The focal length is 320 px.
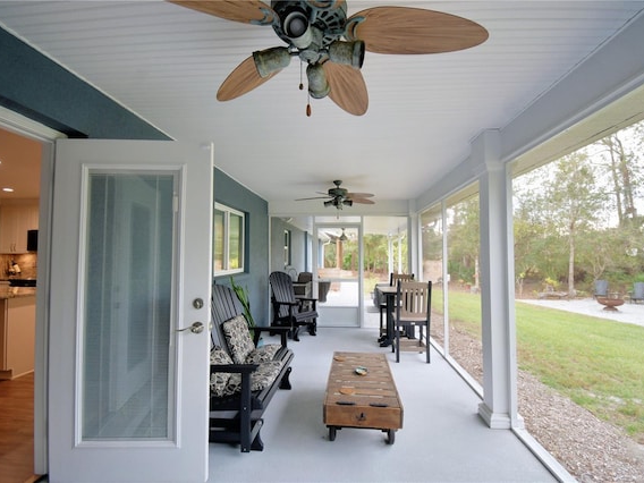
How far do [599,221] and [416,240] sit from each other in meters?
4.05

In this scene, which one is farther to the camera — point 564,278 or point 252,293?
point 252,293

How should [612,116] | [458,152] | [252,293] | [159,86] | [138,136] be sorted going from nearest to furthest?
[612,116]
[159,86]
[138,136]
[458,152]
[252,293]

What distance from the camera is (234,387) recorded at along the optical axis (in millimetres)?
2364

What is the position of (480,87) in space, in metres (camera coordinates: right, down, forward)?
(0.98, -0.95, 1.92)

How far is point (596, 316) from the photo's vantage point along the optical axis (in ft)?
6.20

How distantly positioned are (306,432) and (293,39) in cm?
258

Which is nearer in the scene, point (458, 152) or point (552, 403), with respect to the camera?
point (552, 403)

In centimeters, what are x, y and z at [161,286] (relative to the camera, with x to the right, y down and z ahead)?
(-99, 28, 199)

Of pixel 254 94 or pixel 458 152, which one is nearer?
pixel 254 94

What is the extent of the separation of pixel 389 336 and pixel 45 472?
3.86 m

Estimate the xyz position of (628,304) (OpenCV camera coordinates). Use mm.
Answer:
(1683, 344, 1669)

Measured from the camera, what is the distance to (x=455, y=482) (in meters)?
1.90

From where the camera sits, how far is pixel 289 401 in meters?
2.97

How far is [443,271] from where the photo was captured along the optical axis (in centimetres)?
428

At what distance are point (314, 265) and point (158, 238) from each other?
420cm

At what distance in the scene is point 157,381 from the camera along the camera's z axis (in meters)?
1.98

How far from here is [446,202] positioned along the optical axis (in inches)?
167

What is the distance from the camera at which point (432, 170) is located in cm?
388

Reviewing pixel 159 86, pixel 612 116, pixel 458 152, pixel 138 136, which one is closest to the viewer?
pixel 612 116

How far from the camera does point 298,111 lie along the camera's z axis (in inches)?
89.5

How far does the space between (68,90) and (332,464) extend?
110 inches

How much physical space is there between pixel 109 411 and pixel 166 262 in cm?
96
